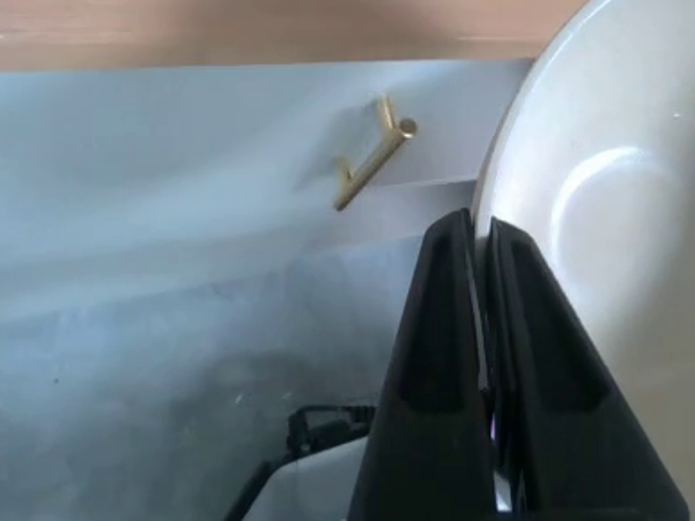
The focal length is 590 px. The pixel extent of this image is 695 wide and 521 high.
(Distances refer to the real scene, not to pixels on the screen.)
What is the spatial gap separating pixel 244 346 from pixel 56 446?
28.3 centimetres

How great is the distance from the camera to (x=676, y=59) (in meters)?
0.160

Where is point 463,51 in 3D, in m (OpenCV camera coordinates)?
(0.048, -0.086, 0.235)

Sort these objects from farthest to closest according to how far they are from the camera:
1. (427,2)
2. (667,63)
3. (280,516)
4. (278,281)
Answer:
(278,281), (280,516), (427,2), (667,63)

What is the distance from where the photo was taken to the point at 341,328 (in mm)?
1024

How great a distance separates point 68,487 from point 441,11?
864 mm

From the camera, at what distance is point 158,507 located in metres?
0.891

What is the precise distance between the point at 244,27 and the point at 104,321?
79.3 cm

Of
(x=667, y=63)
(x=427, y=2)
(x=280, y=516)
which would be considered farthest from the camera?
(x=280, y=516)

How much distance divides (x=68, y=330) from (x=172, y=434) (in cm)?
20.9

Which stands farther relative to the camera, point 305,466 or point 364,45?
point 305,466

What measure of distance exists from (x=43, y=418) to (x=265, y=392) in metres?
0.301

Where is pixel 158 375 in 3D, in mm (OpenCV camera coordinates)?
(-276, 171, 922)

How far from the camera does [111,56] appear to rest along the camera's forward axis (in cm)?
19.2

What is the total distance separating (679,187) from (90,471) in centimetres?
89.3

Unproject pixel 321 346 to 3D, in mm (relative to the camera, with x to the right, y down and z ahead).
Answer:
(-39, 145, 1007)

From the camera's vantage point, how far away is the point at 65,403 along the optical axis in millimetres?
879

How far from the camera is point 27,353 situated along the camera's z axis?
2.871 feet

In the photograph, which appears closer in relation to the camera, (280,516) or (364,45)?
(364,45)

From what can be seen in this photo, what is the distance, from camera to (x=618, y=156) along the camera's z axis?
0.181m

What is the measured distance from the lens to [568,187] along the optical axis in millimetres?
181

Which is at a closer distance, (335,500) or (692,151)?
(692,151)

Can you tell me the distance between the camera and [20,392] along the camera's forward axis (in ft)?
2.838
